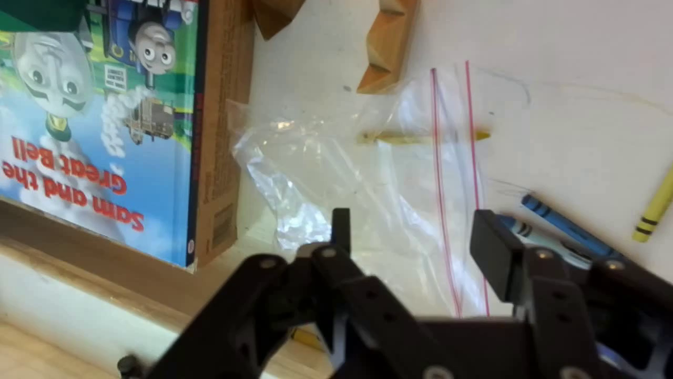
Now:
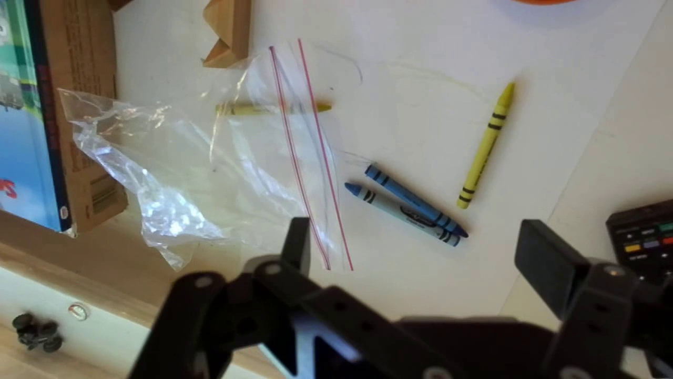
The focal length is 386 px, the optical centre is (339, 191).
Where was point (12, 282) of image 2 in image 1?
[122, 322]
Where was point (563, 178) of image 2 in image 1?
out of view
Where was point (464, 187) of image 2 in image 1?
[643, 218]
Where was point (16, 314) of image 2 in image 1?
[120, 356]
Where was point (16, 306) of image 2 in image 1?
[118, 347]
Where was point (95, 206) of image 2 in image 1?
[214, 240]
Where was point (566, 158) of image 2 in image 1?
out of view
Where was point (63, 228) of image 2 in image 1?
[187, 263]
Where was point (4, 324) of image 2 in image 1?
[103, 367]
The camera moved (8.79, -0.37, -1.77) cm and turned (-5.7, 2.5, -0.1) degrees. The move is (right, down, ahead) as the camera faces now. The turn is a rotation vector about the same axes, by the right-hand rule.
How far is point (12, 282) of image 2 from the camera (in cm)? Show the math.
In image 1: (122, 322)
Lens distortion: small
Without the rotation = (122, 322) rotated by (5.7, -2.5, 0.1) degrees = (106, 283)
Parallax in x = 106 − 12 = 94 px
Pixels from centre = 106 − 339 = -233 px
Depth = (focal length × move right − pixels from centre × move ahead) / parallax = (386 × 8.79 − (-233) × (-1.77)) / 94 = (3392.94 − 412.41) / 94 = 2980.53 / 94 = 31.7 cm
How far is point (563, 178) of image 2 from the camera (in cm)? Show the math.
In image 1: out of view, so can't triangulate
Depth ≈ 23.9 cm
